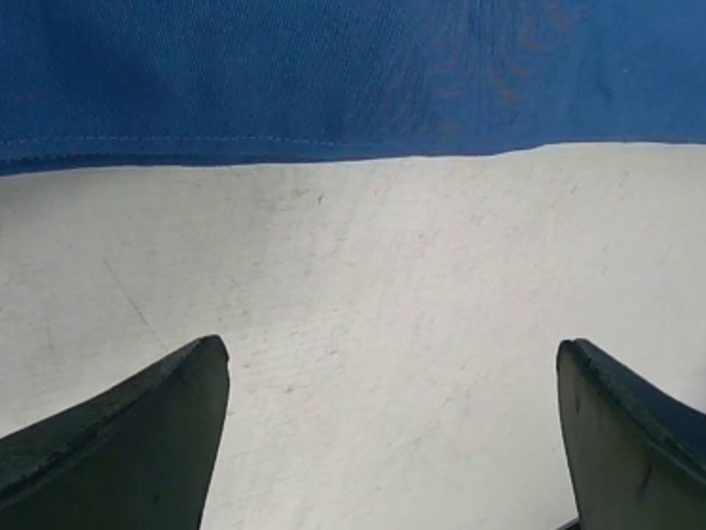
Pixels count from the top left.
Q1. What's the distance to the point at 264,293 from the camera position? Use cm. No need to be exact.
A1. approximately 23 cm

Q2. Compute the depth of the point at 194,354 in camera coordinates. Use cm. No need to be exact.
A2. approximately 13 cm

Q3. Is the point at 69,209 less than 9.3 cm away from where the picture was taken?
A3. no

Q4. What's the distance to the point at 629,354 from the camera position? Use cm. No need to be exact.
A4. approximately 43 cm

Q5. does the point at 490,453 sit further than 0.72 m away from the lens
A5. no

